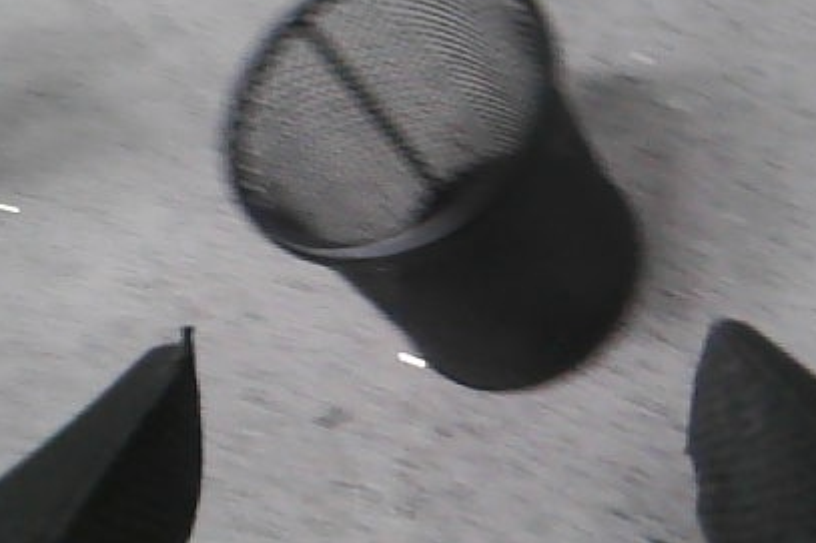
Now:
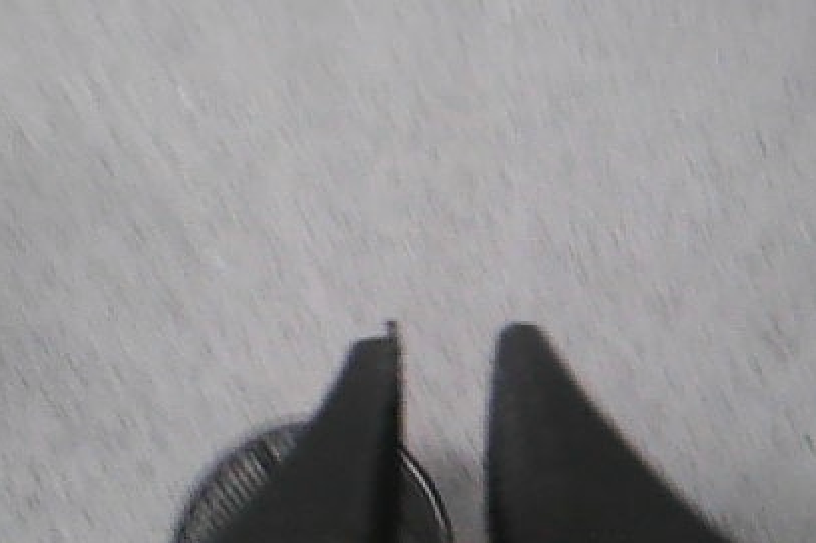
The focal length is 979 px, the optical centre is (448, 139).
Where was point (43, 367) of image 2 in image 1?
[146, 171]
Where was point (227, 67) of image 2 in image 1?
out of view
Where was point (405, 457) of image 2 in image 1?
on the gripper
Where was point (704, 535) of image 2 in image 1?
on the gripper
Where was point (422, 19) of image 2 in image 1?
out of view
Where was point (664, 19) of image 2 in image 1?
out of view
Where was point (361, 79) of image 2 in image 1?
out of view
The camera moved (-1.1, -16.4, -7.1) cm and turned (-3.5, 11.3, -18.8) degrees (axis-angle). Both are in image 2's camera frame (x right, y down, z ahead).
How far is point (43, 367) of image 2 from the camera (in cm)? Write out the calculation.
In image 1: (146, 171)
Lens distortion: small
Corrected for the turn = (146, 171) rotated by (3.5, -11.3, 18.8) degrees = (-63, -29)
Shift in y = -29 − 367 = -396 px
Pixels from centre = -29 − 139 = -168 px
Depth = (focal length × move down − pixels from centre × move ahead) / shift = (979 × (-16.4) − (-168) × (-7.1)) / (-396) = (-16055.6 − 1192.8) / (-396) = -17248.4 / (-396) = 43.6 cm
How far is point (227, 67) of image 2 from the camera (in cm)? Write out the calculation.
In image 1: out of view, so can't triangulate
Depth ≈ 53.0 cm
